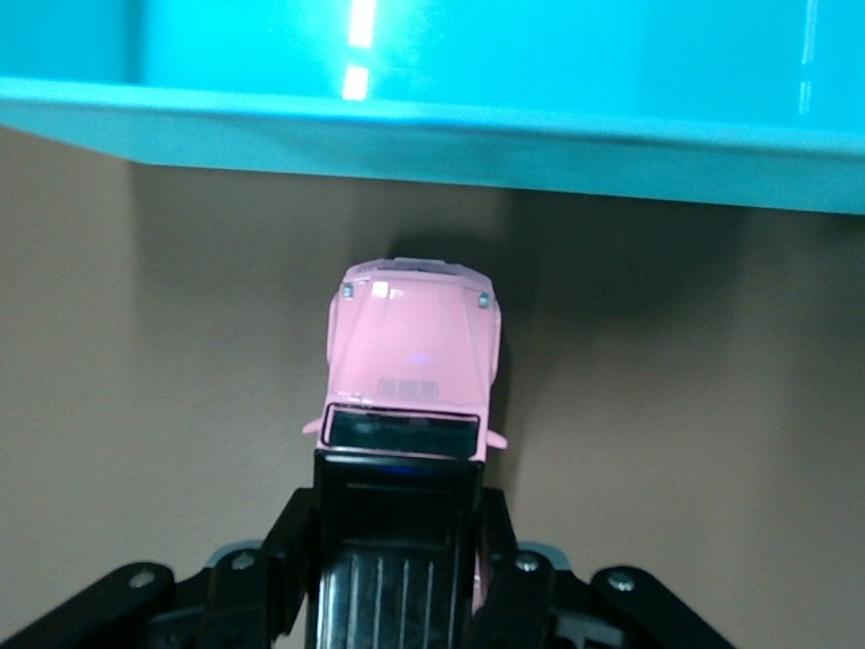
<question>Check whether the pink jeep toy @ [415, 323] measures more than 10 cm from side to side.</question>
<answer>no</answer>
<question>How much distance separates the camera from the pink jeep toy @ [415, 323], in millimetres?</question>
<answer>150 mm</answer>
